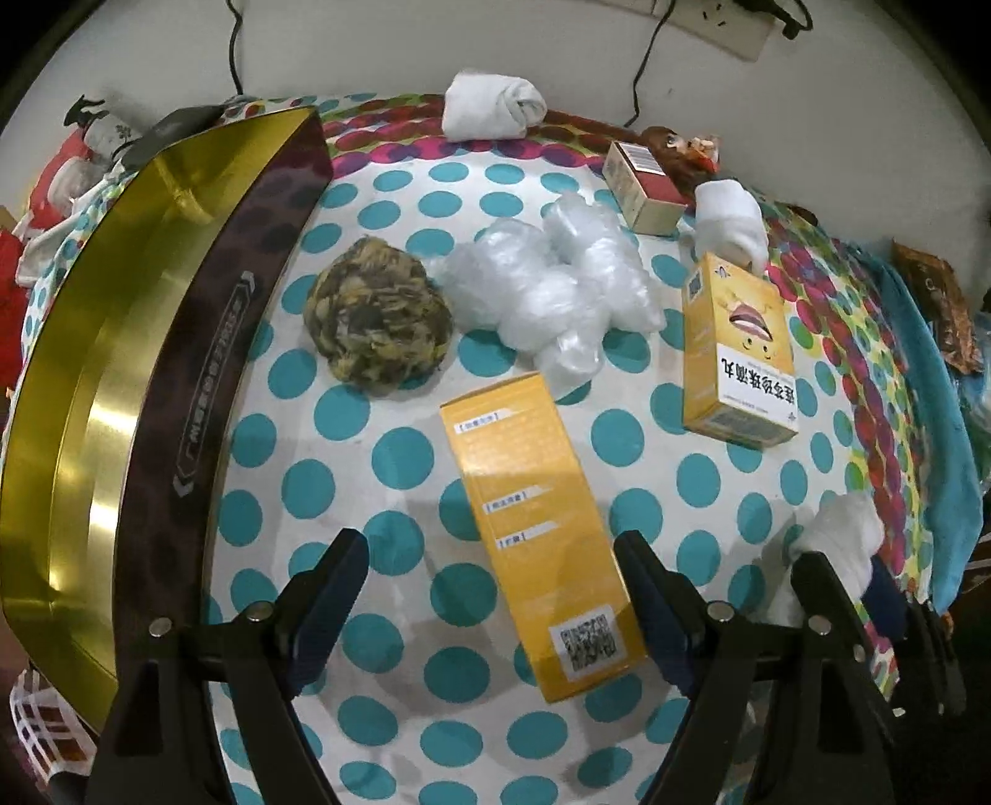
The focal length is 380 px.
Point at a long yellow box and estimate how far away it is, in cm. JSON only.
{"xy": [533, 514], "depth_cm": 9.1}
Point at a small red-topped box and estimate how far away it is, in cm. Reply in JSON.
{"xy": [641, 186], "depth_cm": 16.4}
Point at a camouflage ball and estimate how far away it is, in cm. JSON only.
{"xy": [378, 322], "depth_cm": 11.3}
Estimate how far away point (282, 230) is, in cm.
15.8
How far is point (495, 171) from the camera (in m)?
0.198
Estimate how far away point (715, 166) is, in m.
0.179
